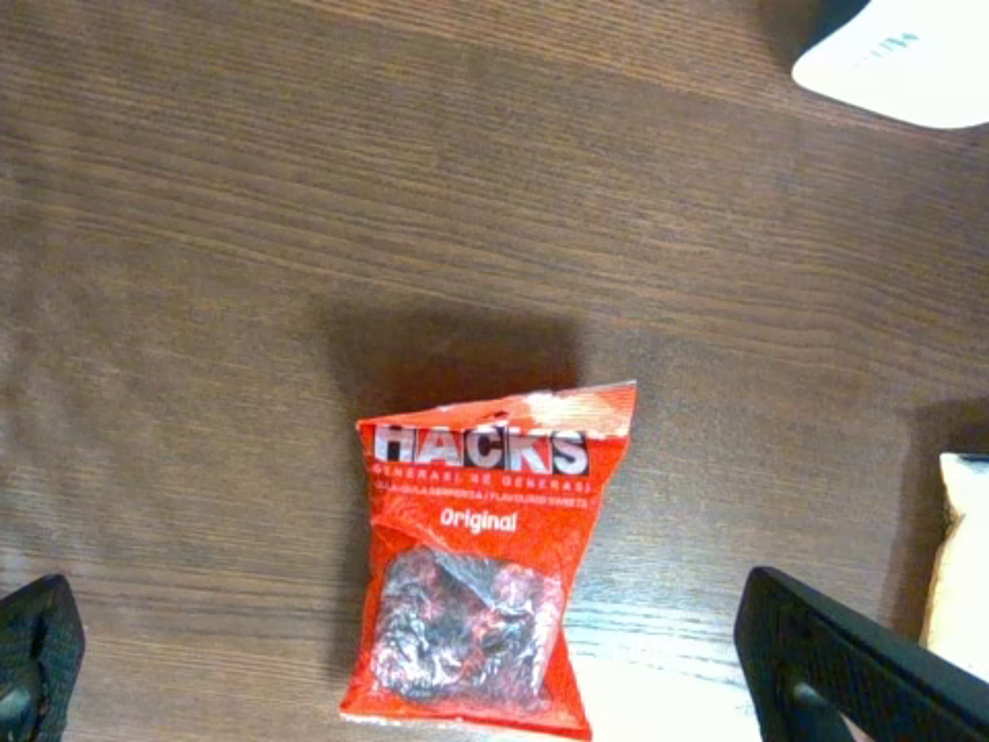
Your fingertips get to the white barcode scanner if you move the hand eight inches to the right, three inches up and eight inches forward.
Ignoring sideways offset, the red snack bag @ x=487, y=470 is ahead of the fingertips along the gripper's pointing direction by six inches.
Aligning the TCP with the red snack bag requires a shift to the right.
